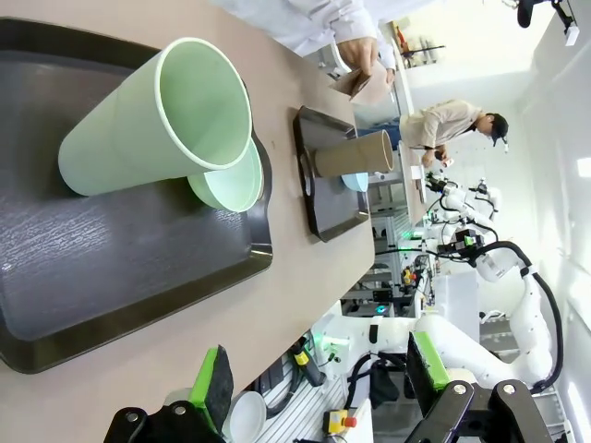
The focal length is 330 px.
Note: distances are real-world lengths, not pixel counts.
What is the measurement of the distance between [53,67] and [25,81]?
34mm

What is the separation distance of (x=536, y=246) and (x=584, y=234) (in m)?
1.10

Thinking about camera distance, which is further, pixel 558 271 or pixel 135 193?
pixel 558 271

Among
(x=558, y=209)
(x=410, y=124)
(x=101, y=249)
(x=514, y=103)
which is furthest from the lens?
(x=514, y=103)

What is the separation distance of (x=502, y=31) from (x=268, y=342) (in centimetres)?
496.3

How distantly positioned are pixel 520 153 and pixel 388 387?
12.306ft

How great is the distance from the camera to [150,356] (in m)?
0.31

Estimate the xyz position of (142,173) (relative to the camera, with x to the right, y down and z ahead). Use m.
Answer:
(-0.099, -0.034, 0.201)

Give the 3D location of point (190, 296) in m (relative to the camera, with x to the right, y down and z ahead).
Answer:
(-0.113, 0.076, 0.347)

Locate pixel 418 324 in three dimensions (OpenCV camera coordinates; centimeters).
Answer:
(35.9, 28.4, 90.6)

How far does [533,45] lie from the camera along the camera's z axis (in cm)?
318.2

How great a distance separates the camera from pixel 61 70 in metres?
0.24

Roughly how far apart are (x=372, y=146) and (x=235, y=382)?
0.50 meters

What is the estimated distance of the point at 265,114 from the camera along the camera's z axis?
569 millimetres

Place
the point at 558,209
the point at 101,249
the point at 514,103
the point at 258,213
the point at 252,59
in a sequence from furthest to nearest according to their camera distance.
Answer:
the point at 514,103 > the point at 558,209 > the point at 252,59 > the point at 258,213 > the point at 101,249

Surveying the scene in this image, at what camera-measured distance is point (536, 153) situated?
3831mm

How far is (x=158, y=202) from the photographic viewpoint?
1.124ft

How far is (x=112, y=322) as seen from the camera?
0.869 feet

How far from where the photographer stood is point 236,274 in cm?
42.8

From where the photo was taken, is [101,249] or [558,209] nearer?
[101,249]

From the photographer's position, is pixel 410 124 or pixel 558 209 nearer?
pixel 410 124

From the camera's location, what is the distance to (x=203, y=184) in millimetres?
338

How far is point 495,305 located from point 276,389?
431.0 centimetres
